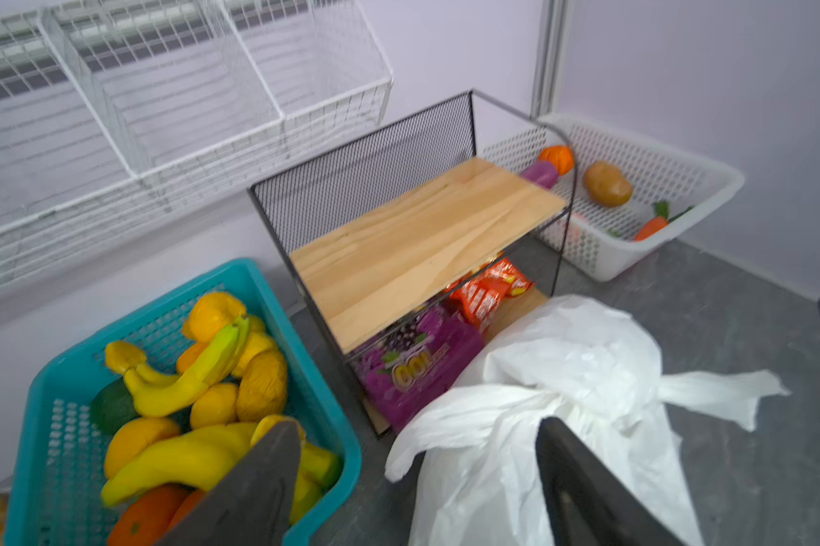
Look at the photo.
Estimate the straight-line distance from the gripper tips to the purple snack bag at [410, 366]. I need it in cm. No need to be exact.
=> I'd put it at 27 cm.
In the wrist camera's image, what's the vertical gap between the teal basket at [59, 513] and the gripper's pointing direction? I need it in cm. No need to be exact.
=> Roughly 25 cm down.
Advance the TCP 30 cm along its approach direction: would it remain short of the teal basket?
=> Nope
